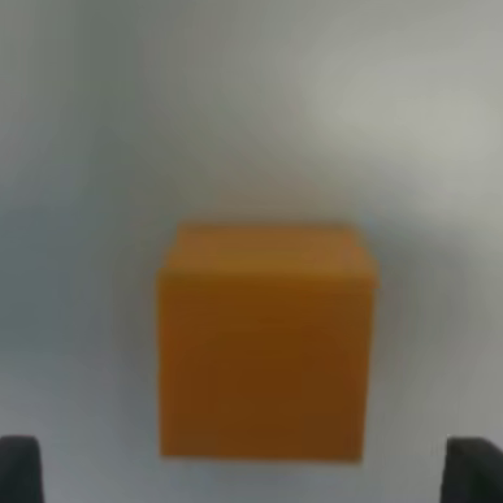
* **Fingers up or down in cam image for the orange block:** up
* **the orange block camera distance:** 13.9 centimeters
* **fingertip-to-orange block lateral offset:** right 0.4 centimeters
